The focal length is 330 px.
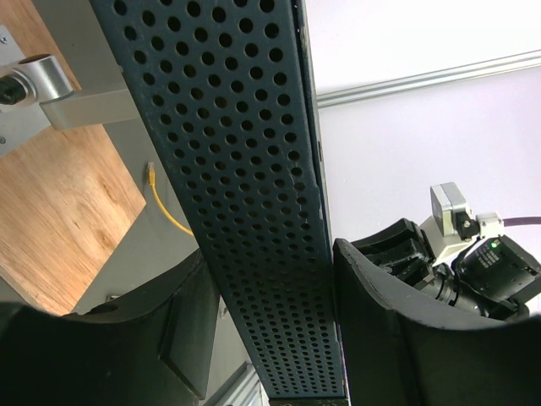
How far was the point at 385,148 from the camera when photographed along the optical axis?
0.920 metres

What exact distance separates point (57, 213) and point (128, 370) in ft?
1.224

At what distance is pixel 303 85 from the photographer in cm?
7.9

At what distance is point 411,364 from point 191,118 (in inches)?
2.86

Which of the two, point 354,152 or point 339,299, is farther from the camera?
point 354,152

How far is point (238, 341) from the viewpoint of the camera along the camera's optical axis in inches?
33.34

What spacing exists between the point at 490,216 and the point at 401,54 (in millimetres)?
691

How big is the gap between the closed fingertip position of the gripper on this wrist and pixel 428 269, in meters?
0.236

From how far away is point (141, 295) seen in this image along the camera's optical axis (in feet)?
0.278

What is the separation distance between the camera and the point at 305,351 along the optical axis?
0.147 meters

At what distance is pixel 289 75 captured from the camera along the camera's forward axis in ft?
0.247

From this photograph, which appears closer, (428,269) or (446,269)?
(428,269)

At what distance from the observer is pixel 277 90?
0.077 metres

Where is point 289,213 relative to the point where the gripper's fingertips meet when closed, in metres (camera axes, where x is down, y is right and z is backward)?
(-0.016, 0.003, 0.050)

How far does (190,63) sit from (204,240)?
56mm

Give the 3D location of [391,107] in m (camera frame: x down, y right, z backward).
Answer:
(-0.269, 0.328, -0.924)

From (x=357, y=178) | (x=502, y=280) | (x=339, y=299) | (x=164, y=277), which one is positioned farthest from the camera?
(x=357, y=178)

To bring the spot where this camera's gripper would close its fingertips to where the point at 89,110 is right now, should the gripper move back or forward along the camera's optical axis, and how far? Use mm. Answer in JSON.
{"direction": "forward", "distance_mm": 159}

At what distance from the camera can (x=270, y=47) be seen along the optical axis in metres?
0.072

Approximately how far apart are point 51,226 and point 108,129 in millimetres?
175

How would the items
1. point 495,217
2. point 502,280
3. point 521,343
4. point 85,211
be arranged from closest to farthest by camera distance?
1. point 521,343
2. point 495,217
3. point 502,280
4. point 85,211

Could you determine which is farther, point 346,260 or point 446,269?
point 446,269

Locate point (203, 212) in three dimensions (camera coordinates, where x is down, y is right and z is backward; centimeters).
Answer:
(0.3, -2.2, -10.2)

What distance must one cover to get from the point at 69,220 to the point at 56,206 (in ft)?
0.074

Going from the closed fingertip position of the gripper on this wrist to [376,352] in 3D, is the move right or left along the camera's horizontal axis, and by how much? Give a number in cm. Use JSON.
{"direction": "right", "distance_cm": 2.4}

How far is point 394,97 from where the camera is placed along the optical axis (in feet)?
3.028

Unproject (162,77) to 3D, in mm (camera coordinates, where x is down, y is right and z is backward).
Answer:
(-30, -26, -77)
